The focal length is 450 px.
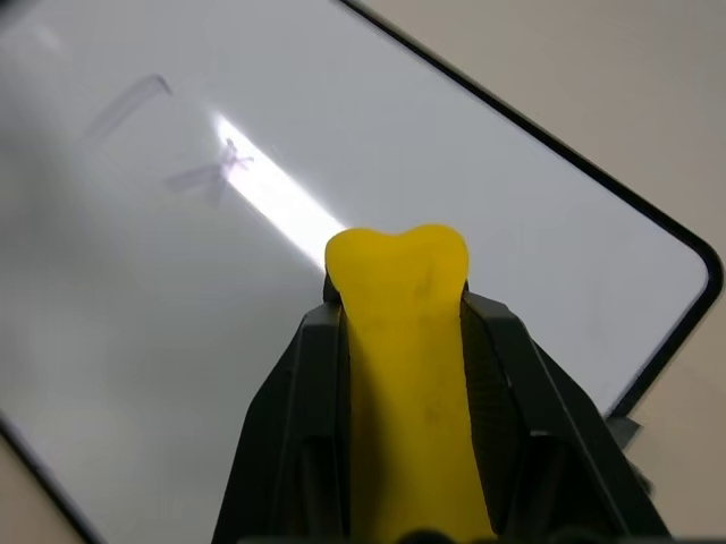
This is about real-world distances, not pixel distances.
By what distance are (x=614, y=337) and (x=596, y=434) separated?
78mm

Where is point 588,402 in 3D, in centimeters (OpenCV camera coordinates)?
(3.4, 2.0, 6.6)

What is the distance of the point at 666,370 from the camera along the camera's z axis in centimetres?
12.4

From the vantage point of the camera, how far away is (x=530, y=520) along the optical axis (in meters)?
0.066

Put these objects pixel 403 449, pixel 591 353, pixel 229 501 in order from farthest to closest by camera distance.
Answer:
pixel 591 353
pixel 403 449
pixel 229 501

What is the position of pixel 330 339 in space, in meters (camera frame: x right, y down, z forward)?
(-0.005, 0.012, 0.077)

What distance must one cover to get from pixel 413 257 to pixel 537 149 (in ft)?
0.257

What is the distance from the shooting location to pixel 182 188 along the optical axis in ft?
0.517

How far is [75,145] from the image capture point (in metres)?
0.168

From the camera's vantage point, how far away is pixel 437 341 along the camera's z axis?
0.303 feet

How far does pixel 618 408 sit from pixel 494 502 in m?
0.072

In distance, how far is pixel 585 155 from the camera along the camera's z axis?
0.146 meters

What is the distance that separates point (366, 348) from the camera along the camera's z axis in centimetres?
9.1

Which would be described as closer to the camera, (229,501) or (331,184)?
(229,501)

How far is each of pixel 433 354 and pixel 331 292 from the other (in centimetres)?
2.7

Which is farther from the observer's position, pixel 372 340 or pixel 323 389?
pixel 372 340

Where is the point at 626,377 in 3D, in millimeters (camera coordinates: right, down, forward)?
(76, 30, 125)

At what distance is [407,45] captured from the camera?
16.1 cm

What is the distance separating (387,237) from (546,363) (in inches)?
1.70

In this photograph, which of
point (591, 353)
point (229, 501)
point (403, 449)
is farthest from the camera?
point (591, 353)

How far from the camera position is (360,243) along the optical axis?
0.100 metres

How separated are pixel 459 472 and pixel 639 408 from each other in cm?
7.0

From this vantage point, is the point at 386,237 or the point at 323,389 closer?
the point at 323,389
